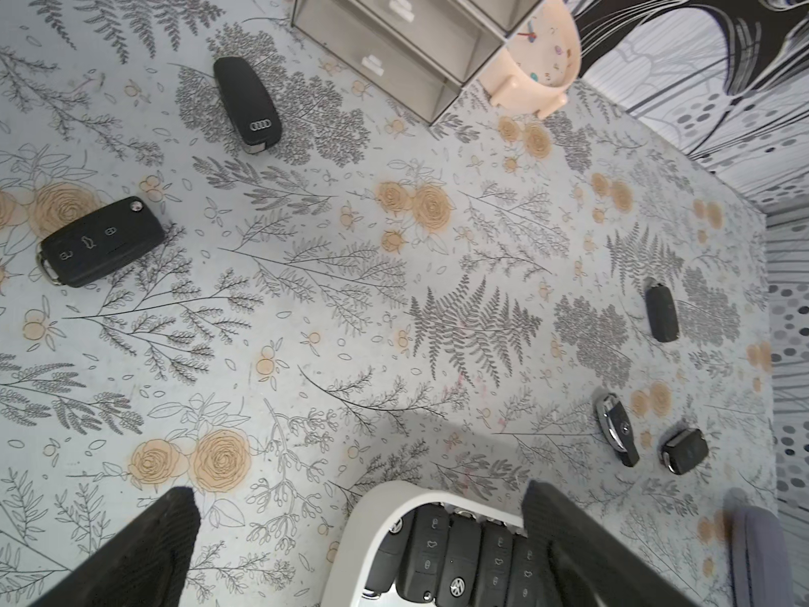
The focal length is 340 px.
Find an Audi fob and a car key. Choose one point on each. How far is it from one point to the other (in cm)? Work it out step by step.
Audi fob: at (245, 97), depth ≈ 25.2 cm
Car key: at (461, 555), depth ≈ 27.4 cm
Gap across the image ≈ 37.1 cm
Depth gap = 27.4 − 25.2 = 2.2 cm
Straight-line distance = √(gap across the image² + depth gap²) = √(37.1² + 2.2²) = 37.2 cm
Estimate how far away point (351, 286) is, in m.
0.287
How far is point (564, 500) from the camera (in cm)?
8.4
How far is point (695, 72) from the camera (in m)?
0.432
